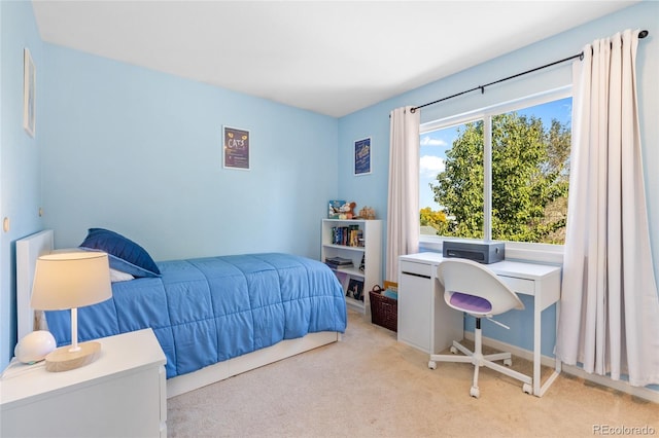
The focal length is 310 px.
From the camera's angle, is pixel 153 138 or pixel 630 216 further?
pixel 153 138

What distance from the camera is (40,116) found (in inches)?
93.4

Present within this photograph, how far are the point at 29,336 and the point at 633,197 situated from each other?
3.18 metres

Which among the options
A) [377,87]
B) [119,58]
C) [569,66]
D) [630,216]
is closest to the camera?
[630,216]

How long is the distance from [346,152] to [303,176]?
69cm

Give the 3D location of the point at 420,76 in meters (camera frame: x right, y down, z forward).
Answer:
(0.88, -1.37, 3.01)

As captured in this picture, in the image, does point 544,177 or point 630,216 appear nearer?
point 630,216

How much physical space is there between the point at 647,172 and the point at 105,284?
299 cm

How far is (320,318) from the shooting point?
2592 millimetres

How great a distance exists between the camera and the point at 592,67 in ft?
6.79

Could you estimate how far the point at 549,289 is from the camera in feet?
6.84

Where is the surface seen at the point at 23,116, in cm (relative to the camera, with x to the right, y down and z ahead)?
(-167, -56, 171)

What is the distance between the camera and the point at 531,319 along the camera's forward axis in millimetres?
2461

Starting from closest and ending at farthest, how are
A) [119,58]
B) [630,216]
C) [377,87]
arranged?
[630,216], [119,58], [377,87]

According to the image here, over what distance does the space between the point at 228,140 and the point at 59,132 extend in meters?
1.38

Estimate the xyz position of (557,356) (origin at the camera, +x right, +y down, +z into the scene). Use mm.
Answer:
(1614, 973, 2217)

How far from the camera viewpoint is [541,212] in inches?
99.8

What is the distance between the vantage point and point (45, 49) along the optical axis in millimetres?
2422

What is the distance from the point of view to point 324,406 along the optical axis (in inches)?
73.6

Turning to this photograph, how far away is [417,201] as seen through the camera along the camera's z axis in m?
3.22

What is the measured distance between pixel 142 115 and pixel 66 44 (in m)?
0.69

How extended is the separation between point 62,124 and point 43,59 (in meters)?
0.49
